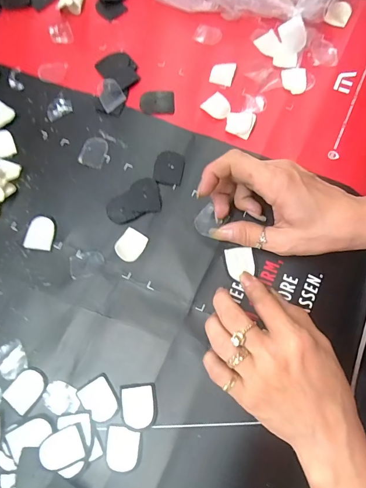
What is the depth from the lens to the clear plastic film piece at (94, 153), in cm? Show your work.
Edges: (100, 137), (88, 167)
True span across the line of sight: about 3.1 cm
Apparent span = sqrt((100 - 88)^2 + (167 - 137)^2) = 32 px
Focal length: about 350 px
Depth = focal length * true span / apparent span = 350 * 3.1 / 32 = 33.9 cm
